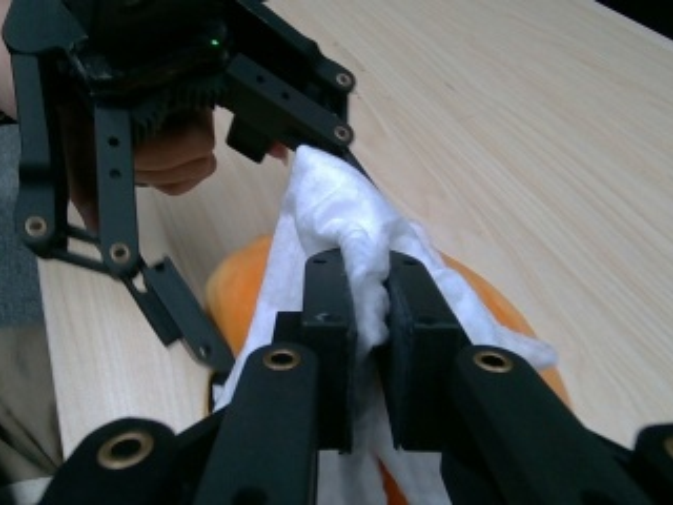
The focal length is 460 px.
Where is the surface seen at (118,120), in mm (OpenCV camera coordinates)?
(-67, -40, 137)

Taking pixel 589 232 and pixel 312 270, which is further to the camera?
pixel 589 232

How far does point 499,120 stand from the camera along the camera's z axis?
0.375m

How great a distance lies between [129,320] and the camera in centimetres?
24.5

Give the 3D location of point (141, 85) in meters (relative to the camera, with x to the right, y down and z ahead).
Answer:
(-0.061, -0.053, 0.141)

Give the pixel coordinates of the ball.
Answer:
(249, 289)

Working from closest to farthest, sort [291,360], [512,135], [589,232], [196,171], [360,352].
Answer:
[291,360] → [360,352] → [196,171] → [589,232] → [512,135]

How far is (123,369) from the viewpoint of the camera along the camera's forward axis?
0.227m

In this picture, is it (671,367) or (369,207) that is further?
(671,367)

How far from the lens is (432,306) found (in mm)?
79

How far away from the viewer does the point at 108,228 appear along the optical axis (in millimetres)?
126

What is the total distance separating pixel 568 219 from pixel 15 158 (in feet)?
4.908

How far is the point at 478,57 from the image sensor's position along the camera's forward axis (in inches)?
17.25

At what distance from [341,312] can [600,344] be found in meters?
0.229

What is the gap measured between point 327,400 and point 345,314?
14 millimetres

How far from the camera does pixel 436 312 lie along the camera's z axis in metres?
0.077

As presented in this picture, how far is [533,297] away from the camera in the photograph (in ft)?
0.879

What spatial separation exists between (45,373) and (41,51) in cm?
25.9

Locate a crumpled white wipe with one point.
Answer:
[343,226]
